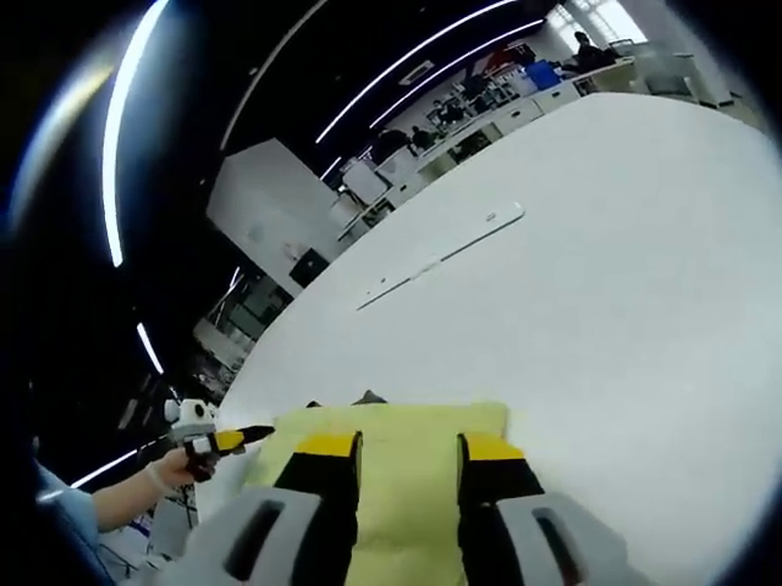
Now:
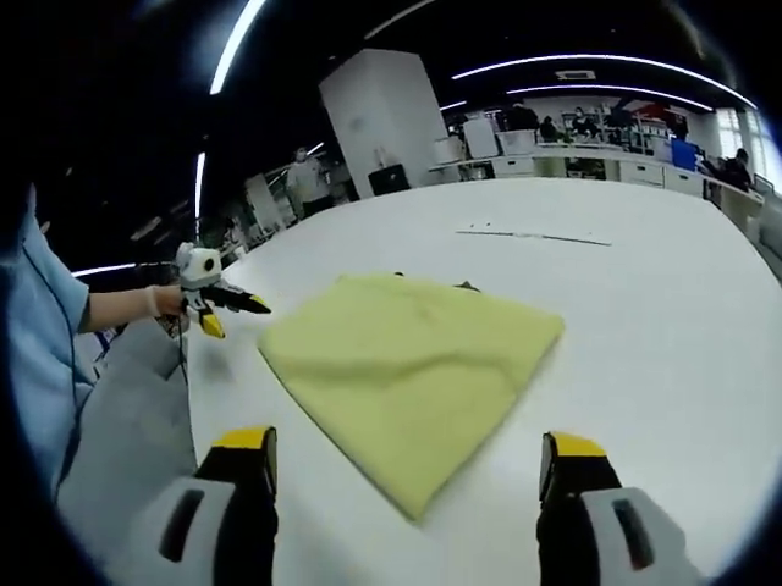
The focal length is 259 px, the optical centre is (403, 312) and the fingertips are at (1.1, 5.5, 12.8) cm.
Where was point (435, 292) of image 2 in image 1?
[346, 417]
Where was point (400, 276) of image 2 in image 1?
[314, 407]
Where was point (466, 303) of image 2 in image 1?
[379, 421]
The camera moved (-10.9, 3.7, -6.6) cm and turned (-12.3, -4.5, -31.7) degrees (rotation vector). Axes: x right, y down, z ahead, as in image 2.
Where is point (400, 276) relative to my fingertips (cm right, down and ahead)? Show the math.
In image 1: (314, 407)
Lens distortion: too large to triangulate
Estimated depth ≈ 37.4 cm
Right of the camera = (x - centre x) * depth / focal length = (400 - 403) * 37.4 / 259 = -0.4 cm
Down from the camera = (y - centre y) * depth / focal length = (276 - 312) * 37.4 / 259 = -5.2 cm
Offset = (right, down, depth) - fingertips = (-0.4, -5.2, 37.4) - (1.1, 5.5, 12.8) = (-1.5, -10.7, 24.6) cm
Would the fingertips close on that exact spot? no
